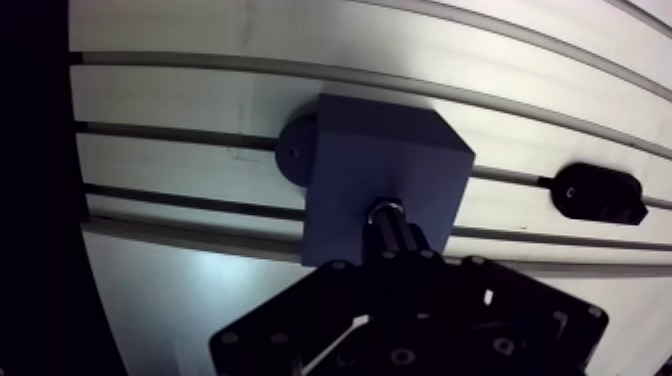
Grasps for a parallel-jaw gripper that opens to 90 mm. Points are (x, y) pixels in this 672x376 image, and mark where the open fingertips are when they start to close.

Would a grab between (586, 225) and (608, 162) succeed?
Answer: Yes

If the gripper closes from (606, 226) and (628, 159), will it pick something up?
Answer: Yes

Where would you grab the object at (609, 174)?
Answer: [[592, 233], [614, 146]]

